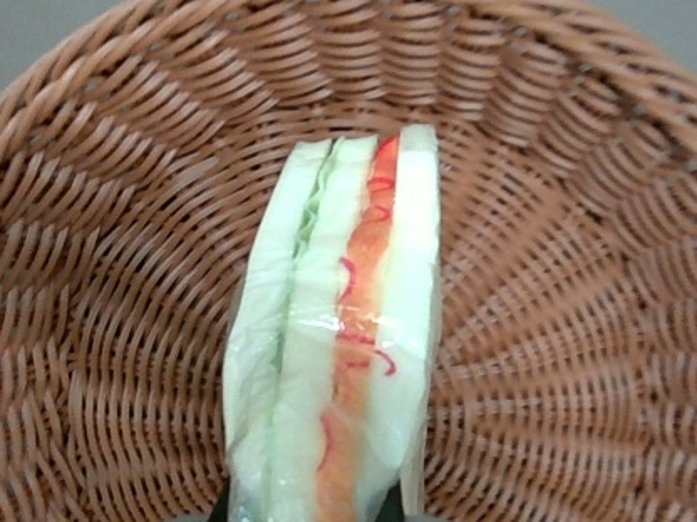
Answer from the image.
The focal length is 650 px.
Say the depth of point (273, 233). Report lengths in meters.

Point (273, 233) sits about 0.171 meters away.

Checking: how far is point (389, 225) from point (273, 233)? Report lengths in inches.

My estimate is 1.2 inches.

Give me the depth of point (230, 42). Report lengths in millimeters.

Estimated at 202 millimeters.

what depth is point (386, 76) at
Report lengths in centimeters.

22.0 centimeters or so.

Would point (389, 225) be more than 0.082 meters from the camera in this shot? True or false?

true

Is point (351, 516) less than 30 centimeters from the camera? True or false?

true

